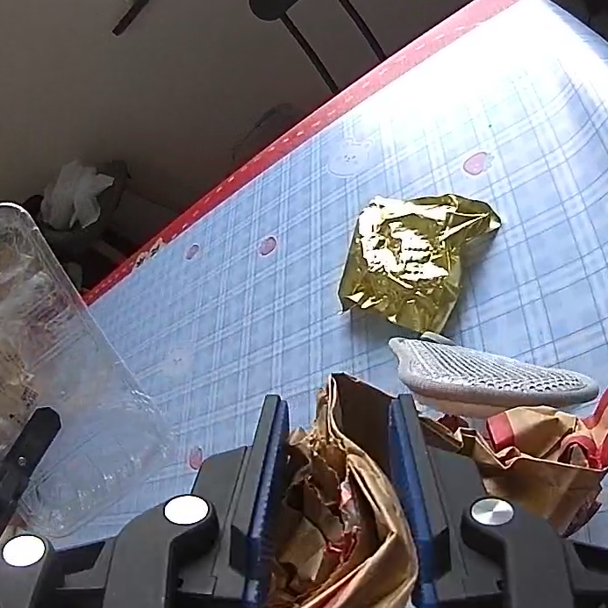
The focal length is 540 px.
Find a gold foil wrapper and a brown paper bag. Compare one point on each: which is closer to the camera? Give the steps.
Gold foil wrapper: at (403, 270), depth ≈ 42.0 cm
Brown paper bag: at (344, 547), depth ≈ 9.5 cm
Compare the depths: 9.5 < 42.0
Closer to the camera: brown paper bag
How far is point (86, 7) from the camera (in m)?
1.201
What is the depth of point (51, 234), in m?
1.392
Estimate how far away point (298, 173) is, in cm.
64.1
